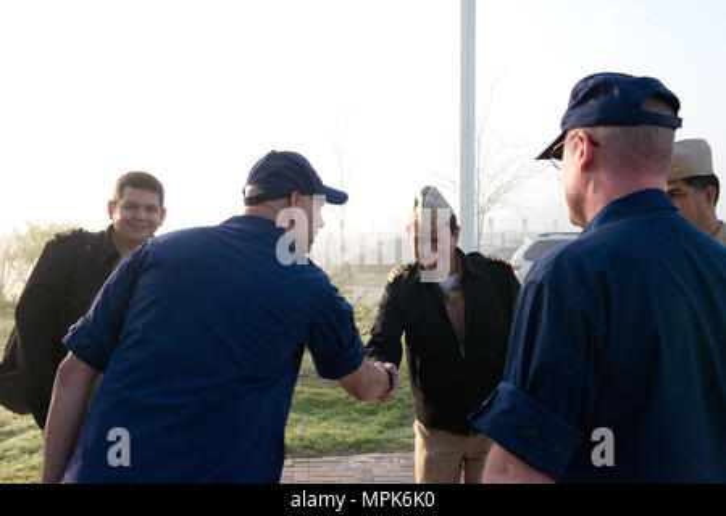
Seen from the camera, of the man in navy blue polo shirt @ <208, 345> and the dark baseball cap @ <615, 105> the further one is the man in navy blue polo shirt.
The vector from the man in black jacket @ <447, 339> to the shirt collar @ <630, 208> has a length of 1.2 m.
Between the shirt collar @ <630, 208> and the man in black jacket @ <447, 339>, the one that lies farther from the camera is the man in black jacket.
